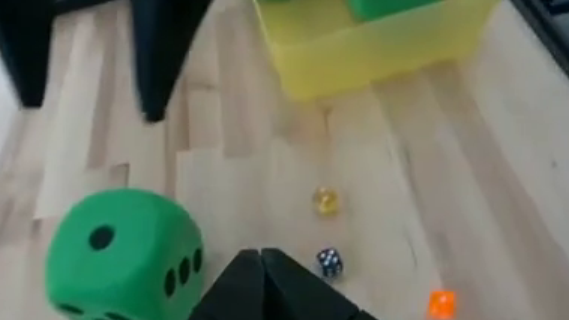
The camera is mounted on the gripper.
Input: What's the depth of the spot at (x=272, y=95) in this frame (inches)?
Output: 17.7 in
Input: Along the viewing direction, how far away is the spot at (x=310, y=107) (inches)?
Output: 17.1 in
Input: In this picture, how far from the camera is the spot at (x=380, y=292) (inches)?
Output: 12.6 in
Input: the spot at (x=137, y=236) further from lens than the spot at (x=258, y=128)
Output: no
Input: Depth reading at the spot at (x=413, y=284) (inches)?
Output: 12.7 in
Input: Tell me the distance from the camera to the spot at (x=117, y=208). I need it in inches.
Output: 11.4 in
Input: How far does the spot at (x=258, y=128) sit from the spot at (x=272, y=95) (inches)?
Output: 1.6 in
